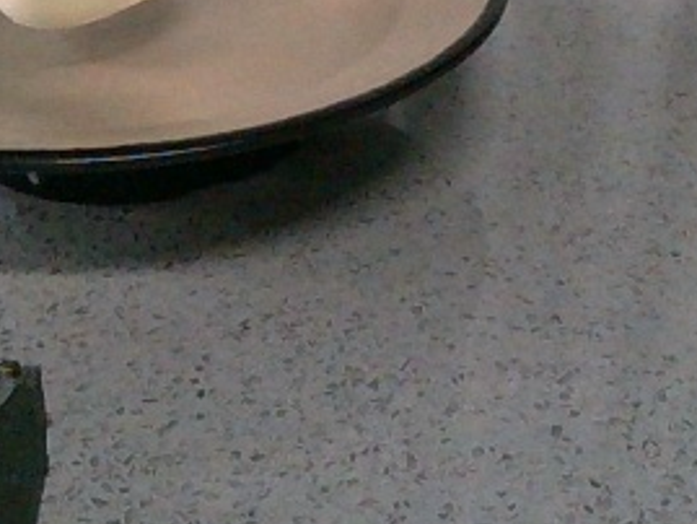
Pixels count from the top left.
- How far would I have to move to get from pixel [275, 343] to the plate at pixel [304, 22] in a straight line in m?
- That's roughly 0.138 metres.
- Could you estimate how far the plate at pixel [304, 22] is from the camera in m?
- The plate at pixel [304, 22] sits about 0.335 metres away.
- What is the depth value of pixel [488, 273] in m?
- Somewhere near 0.259 metres.
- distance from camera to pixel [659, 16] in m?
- 0.392 metres from the camera.
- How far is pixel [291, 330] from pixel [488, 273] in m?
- The distance is about 0.053 metres.
